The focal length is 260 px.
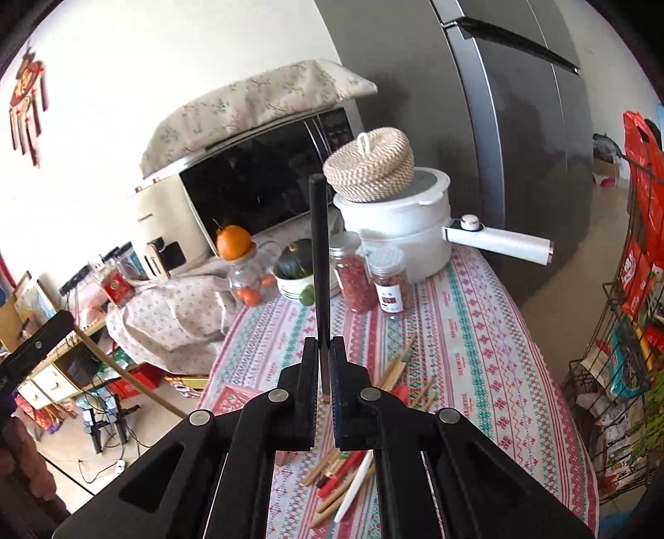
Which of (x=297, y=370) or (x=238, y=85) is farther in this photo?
(x=238, y=85)

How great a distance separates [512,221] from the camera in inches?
17.93

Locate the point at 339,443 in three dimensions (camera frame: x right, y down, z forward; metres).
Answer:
(0.005, 0.049, 0.065)

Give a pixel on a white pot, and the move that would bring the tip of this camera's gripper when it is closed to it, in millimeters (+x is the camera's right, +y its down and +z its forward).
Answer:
(399,223), offset (122, -131, 274)

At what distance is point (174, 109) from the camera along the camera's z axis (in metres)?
0.646

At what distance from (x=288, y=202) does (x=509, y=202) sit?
53.7 centimetres

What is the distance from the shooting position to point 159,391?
86.5cm

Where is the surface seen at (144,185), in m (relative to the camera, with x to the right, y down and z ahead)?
(-0.561, -0.296, 0.606)

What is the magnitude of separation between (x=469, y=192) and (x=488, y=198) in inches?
2.31

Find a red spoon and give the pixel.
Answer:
(401,392)

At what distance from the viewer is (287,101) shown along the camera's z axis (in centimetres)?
48.0

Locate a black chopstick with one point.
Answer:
(320, 248)

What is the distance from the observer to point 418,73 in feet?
1.409

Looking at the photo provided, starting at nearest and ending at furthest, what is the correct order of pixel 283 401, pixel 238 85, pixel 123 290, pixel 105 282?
pixel 283 401
pixel 238 85
pixel 105 282
pixel 123 290

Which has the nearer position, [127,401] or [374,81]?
[374,81]

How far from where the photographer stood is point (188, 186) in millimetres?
524

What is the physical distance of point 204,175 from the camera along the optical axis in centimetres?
52.5

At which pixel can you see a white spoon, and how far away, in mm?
(356, 480), 223 mm

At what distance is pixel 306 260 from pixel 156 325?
537mm

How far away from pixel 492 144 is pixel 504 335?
37.0cm

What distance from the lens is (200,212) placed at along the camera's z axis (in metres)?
0.564
